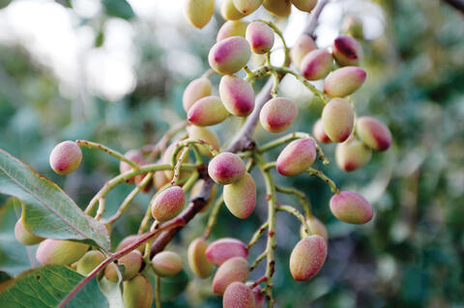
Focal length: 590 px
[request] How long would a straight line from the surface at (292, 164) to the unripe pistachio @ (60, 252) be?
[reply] 0.106 m
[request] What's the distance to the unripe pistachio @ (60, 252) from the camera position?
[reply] 0.245 m
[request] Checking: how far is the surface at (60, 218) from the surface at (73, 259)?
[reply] 0.022 m
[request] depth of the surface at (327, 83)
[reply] 0.284 m
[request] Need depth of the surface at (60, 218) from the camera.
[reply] 0.237 m
